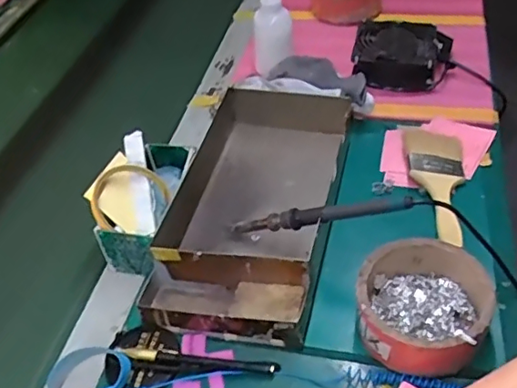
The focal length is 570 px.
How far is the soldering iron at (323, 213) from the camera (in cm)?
58.2
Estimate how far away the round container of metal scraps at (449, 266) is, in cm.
54.0
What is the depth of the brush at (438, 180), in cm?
67.9
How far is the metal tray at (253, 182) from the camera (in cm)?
64.9
